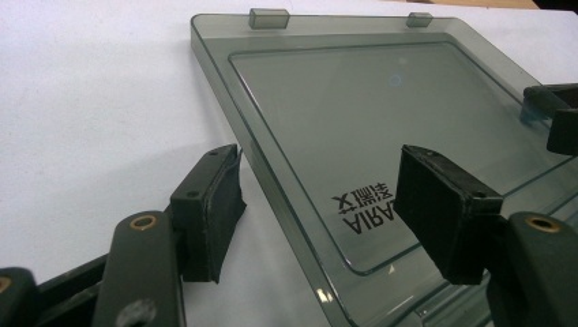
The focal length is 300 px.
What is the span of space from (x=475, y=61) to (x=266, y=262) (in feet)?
0.714

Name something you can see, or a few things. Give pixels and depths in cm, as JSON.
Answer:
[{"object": "bare tabletop", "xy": [83, 102], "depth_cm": 10.7}, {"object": "printed lettering", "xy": [361, 205], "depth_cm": 11.3}, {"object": "lid", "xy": [382, 115], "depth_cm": 15.4}]

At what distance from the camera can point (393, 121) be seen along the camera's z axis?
0.509ft

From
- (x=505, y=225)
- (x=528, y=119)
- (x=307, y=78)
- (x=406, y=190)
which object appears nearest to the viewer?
(x=505, y=225)

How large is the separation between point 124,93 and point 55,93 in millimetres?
22

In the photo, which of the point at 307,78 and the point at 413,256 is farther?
the point at 307,78

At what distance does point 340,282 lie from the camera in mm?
95

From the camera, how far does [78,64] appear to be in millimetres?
113

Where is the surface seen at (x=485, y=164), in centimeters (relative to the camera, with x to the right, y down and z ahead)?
(11.0, 0.0, 16.4)

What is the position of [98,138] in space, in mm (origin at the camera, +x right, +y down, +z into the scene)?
(-67, -9, 103)

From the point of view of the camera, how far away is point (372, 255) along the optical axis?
0.337 ft

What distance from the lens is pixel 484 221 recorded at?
63 mm

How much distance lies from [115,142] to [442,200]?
4.14 inches

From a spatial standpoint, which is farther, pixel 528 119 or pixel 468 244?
pixel 528 119

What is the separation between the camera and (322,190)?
0.362 feet

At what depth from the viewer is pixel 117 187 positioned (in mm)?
98

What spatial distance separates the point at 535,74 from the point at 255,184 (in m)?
0.274

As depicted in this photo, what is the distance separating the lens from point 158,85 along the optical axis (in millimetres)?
121
